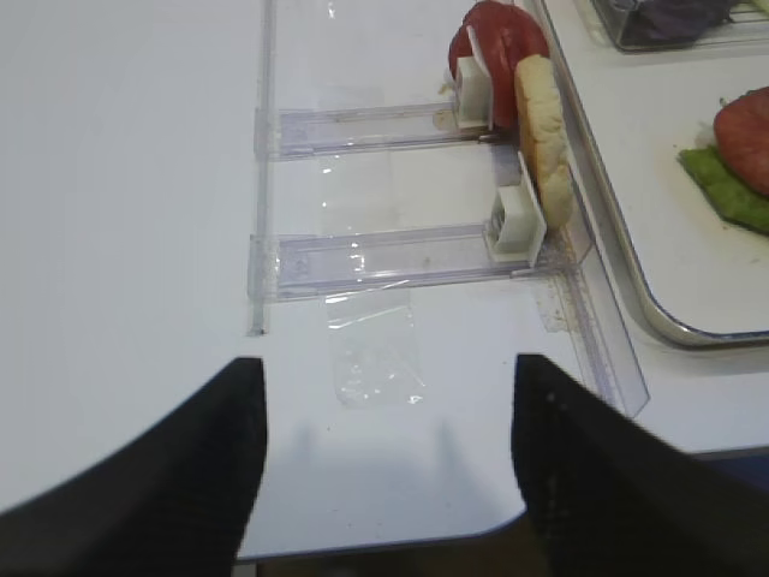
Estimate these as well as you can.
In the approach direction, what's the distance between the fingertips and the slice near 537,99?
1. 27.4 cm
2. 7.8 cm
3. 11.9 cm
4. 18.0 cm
4
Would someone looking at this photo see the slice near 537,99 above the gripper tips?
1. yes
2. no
1
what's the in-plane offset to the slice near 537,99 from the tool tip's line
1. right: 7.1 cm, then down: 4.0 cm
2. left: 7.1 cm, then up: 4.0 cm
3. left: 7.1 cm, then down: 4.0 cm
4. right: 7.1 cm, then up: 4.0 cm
4
